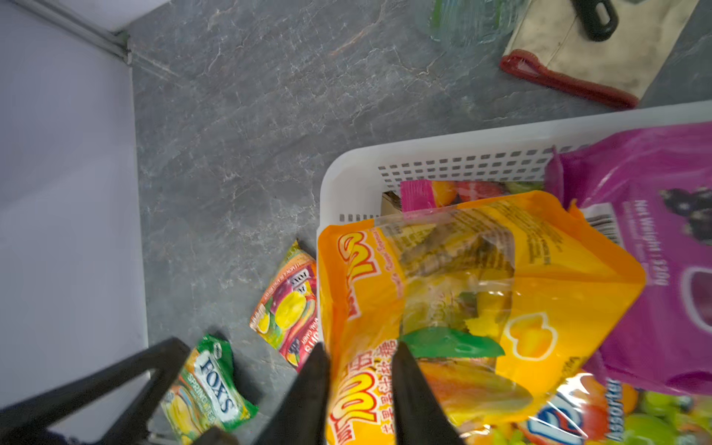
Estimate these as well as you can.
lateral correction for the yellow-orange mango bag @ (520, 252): Right.
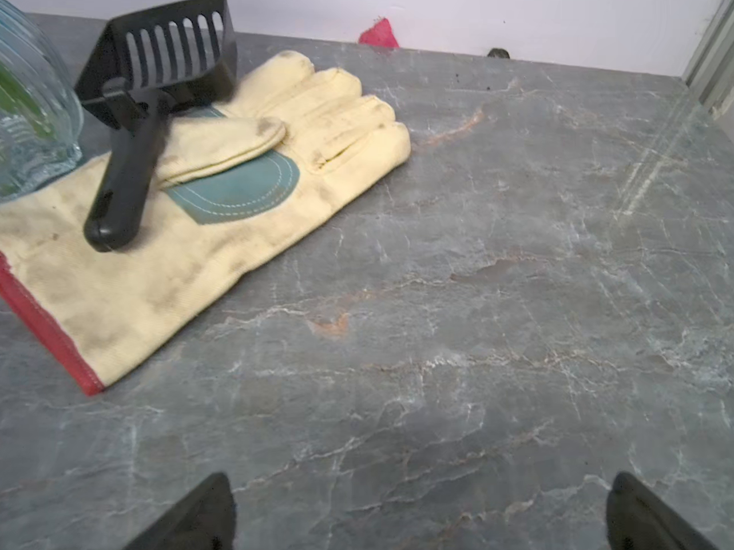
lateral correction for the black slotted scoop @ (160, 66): Left.
